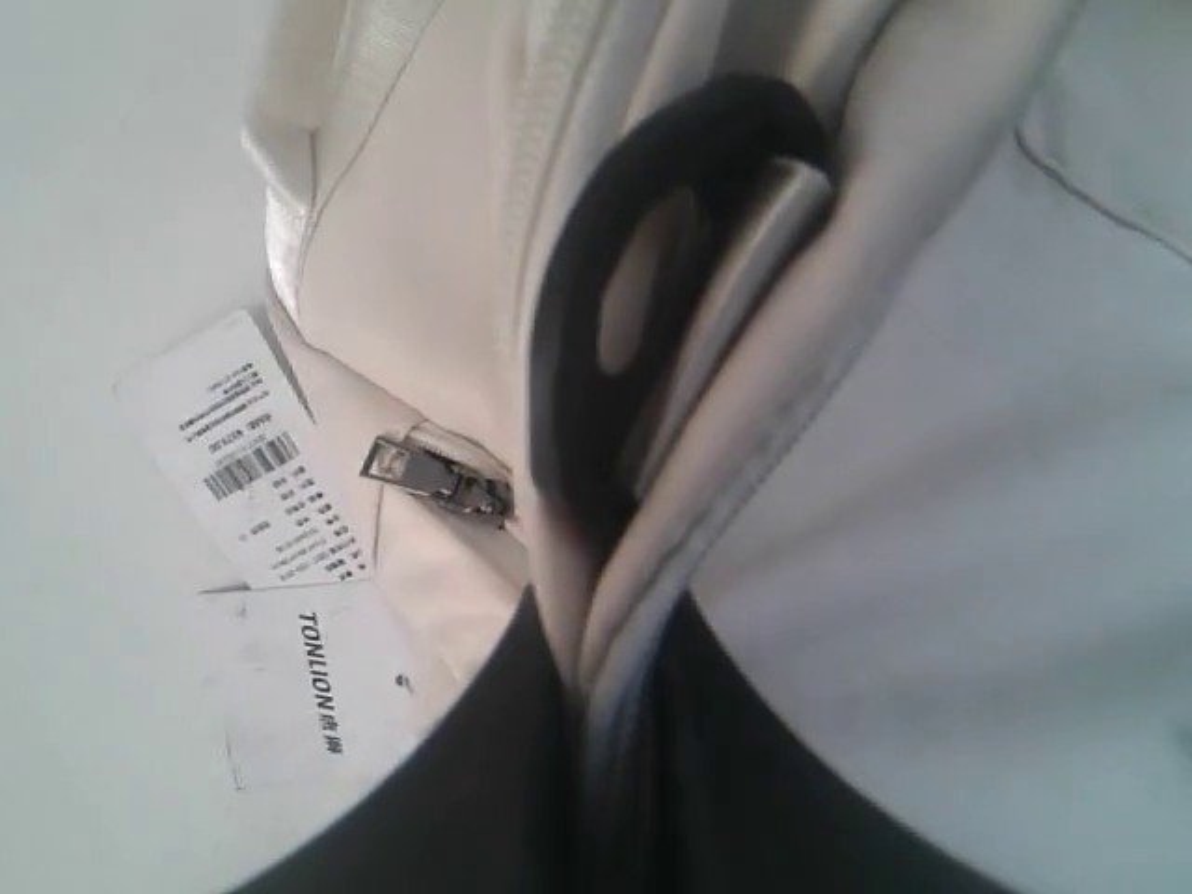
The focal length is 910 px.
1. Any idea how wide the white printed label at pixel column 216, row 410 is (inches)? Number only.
1.8
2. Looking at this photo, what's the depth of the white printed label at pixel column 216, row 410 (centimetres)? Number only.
28.7
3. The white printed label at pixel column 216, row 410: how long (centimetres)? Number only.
8.5
